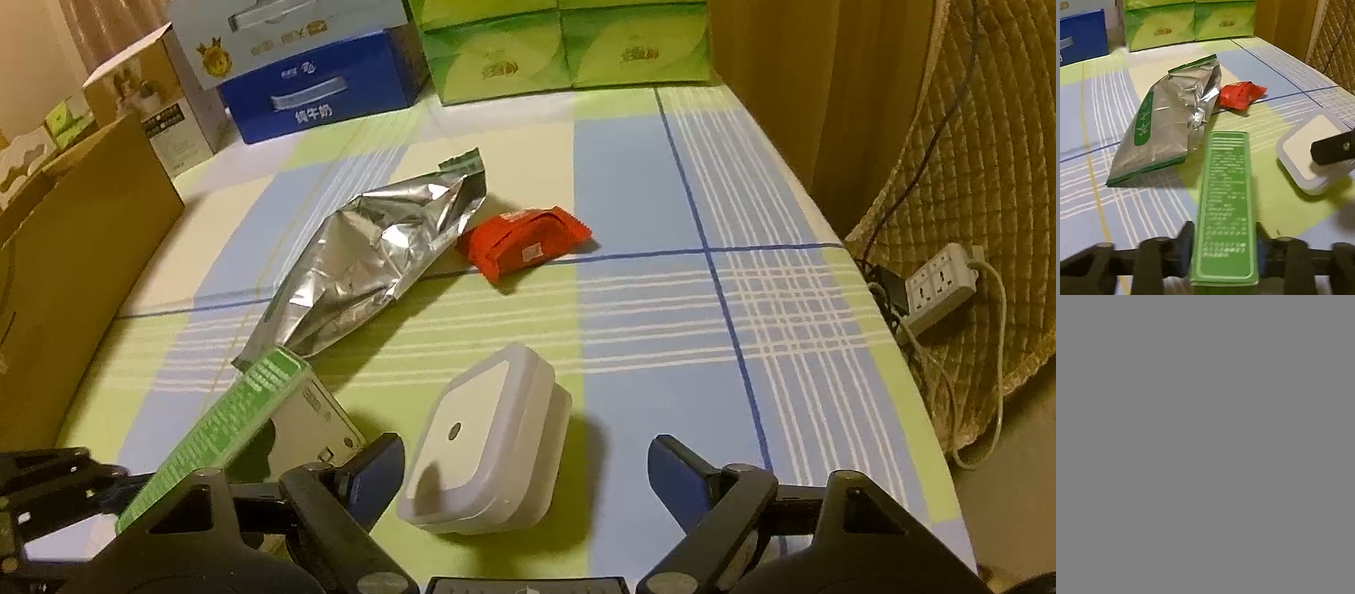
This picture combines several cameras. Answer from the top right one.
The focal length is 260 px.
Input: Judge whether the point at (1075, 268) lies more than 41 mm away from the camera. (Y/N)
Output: Y
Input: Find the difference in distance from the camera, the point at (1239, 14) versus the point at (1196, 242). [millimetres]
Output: Approx. 371 mm
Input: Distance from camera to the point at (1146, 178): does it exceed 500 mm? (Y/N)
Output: N
